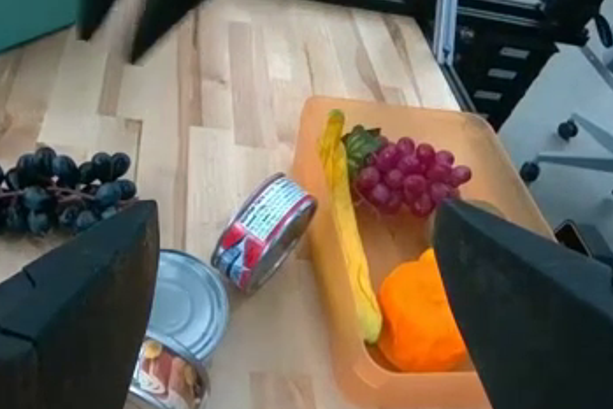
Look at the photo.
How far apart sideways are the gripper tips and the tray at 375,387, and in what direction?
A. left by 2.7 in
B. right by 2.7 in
B. right by 2.7 in
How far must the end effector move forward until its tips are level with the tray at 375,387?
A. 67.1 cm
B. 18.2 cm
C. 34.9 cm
B. 18.2 cm
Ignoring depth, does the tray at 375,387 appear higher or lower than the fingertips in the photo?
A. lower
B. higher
A. lower
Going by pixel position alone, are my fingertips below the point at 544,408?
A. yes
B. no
B. no
